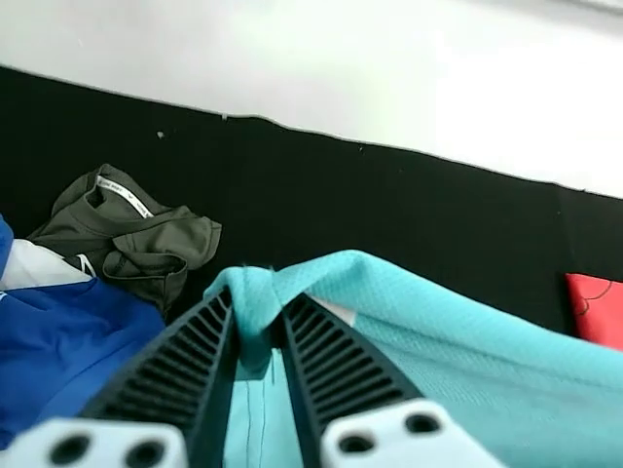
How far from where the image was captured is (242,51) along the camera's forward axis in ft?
1.705

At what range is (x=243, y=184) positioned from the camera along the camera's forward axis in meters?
0.475

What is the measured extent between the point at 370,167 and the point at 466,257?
147mm

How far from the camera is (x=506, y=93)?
1.778 ft

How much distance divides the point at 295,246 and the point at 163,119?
0.210 meters

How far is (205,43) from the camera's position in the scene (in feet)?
1.687

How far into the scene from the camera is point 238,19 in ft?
1.642

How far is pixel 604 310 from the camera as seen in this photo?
0.397 m

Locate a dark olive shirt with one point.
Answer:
[126,234]

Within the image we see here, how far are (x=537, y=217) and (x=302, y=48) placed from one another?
328 millimetres

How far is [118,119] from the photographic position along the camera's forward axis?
49.5cm

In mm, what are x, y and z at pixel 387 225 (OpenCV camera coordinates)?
(96, -3, 490)

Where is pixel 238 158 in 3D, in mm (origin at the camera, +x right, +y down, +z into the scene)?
(-69, -76, 484)

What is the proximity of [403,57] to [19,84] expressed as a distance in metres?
0.439

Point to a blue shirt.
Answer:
(58, 331)

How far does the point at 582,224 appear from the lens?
0.465 meters
